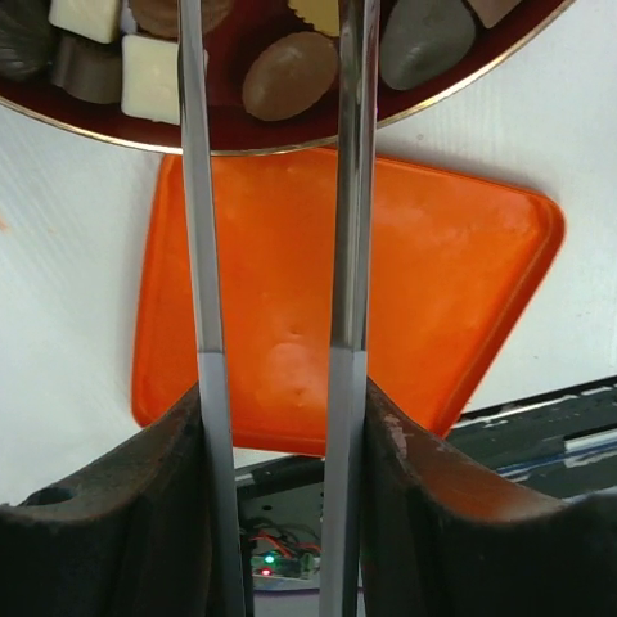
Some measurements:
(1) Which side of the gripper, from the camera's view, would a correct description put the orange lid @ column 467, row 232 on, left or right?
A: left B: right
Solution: B
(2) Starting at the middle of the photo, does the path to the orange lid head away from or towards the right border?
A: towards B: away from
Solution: A
